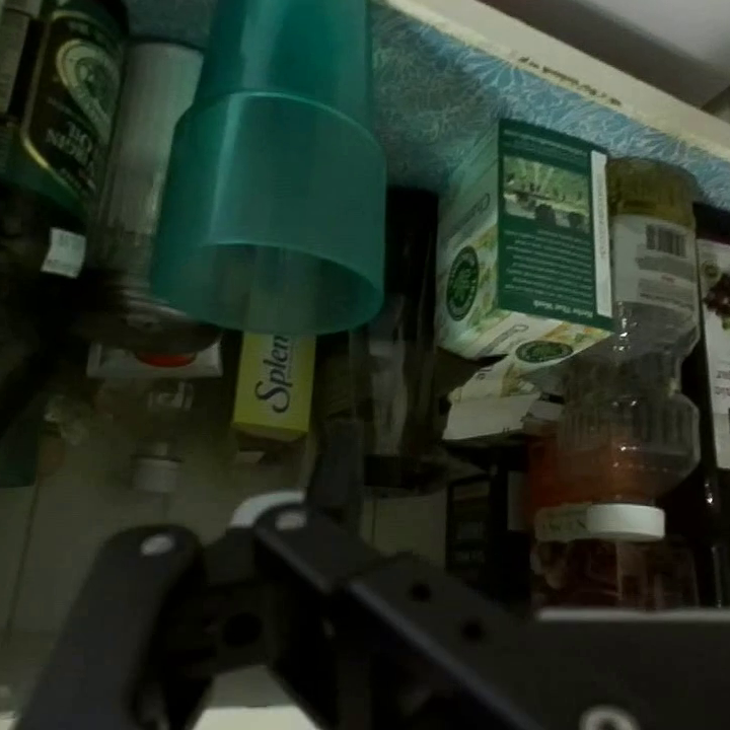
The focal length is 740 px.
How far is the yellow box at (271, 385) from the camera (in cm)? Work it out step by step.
Actual size ≈ 4.8 cm
Endpoints: (236, 382), (313, 390)
Size in the image = √((313 − 236)² + (390 − 382)²) = 77 px
Depth = focal length × actual size ÷ size in the image = 740 × 4.8 ÷ 77 = 46.1 cm
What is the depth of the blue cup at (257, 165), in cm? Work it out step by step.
Actual size ≈ 8.0 cm
Endpoints: (168, 163), (385, 169)
Size in the image = √((385 − 168)² + (169 − 163)²) = 217 px
Depth = focal length × actual size ÷ size in the image = 740 × 8.0 ÷ 217 = 27.3 cm
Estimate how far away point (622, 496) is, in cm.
39.7
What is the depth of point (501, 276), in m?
0.366
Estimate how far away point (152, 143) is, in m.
0.334
